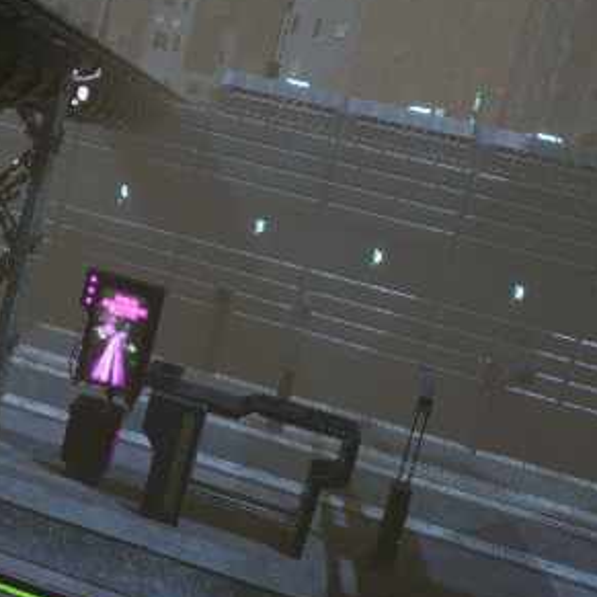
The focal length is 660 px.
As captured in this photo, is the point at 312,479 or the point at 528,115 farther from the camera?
the point at 528,115

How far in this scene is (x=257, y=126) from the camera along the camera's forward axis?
1160 inches

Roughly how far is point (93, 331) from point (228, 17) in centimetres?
3220

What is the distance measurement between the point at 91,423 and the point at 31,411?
474cm

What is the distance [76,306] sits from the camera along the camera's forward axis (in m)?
31.2

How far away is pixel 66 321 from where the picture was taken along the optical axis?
3132cm

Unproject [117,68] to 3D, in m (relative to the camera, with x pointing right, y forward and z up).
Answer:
(-6.02, 20.38, 7.67)

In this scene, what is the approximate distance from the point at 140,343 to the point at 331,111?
16259 mm

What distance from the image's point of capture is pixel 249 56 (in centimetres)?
4658

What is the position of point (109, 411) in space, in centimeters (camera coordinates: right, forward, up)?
(-550, 1883, -317)

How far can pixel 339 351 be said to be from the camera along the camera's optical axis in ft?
104

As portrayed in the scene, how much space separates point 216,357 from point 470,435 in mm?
11686

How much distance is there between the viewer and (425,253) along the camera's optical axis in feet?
102

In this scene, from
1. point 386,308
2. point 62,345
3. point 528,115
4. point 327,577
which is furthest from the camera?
point 528,115

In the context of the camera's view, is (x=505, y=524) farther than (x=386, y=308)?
No

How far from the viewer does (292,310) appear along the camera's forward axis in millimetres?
31205

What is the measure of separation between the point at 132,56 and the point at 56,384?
2640 centimetres

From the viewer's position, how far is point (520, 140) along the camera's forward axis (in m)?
30.7

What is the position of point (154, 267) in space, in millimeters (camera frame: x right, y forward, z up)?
(-6991, 30893, 1535)

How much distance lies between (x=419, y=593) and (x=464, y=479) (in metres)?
9.51

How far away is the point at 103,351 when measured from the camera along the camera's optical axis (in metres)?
18.6

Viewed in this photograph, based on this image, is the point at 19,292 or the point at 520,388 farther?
the point at 520,388

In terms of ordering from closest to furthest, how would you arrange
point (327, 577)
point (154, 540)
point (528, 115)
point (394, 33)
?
point (154, 540)
point (327, 577)
point (528, 115)
point (394, 33)
